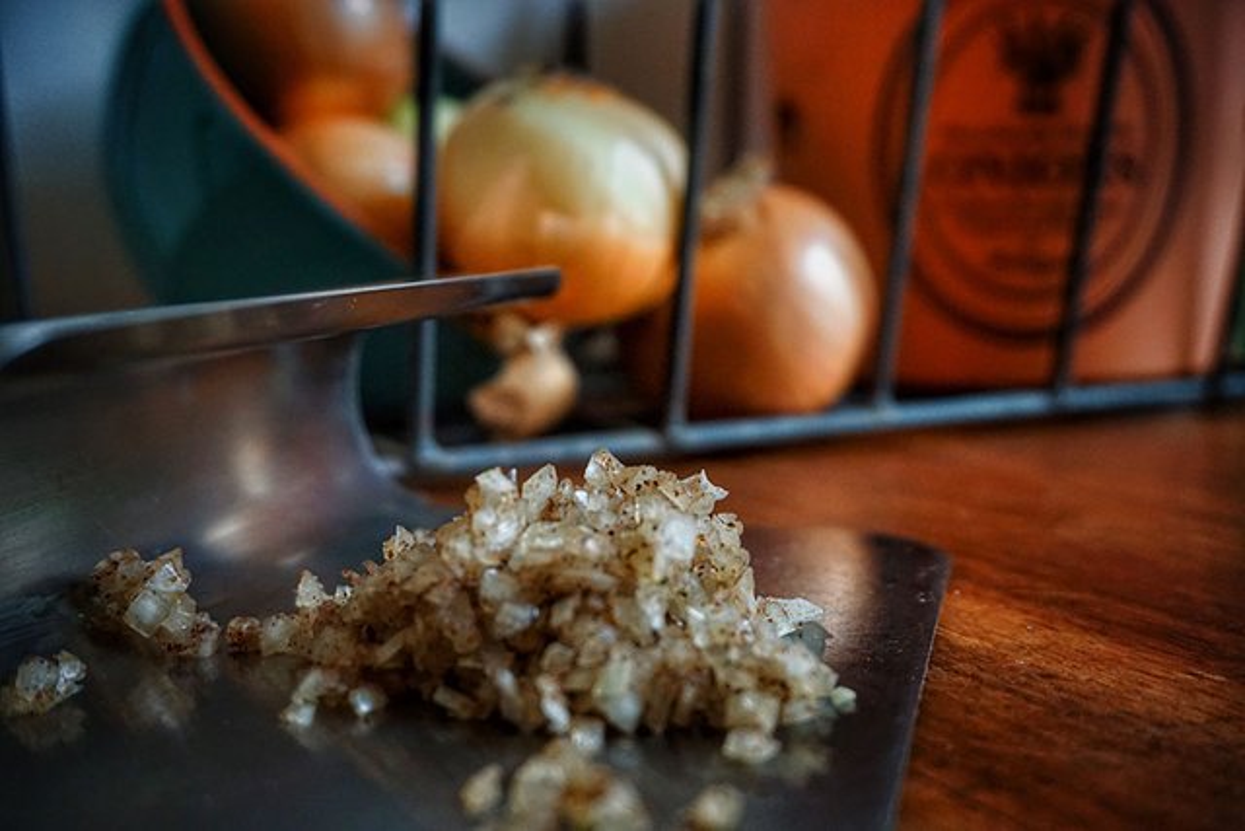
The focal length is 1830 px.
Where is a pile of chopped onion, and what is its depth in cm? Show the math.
Location: (570, 615)
Opposite edges: (232, 621), (816, 615)
Span in pixels = √((816 − 232)² + (621 − 615)²) = 584 px
True span ≈ 10.5 cm
Distance = focal length × true span / span in pixels = 1830 × 10.5 / 584 = 32.9 cm
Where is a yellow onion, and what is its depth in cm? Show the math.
Location: (565, 193)
Opposite edges: (462, 113), (672, 281)
Span in pixels = √((672 − 462)² + (281 − 113)²) = 269 px
True span ≈ 6.9 cm
Distance = focal length × true span / span in pixels = 1830 × 6.9 / 269 = 46.9 cm
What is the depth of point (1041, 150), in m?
0.552
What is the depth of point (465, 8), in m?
0.609
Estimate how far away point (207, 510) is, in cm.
37.9
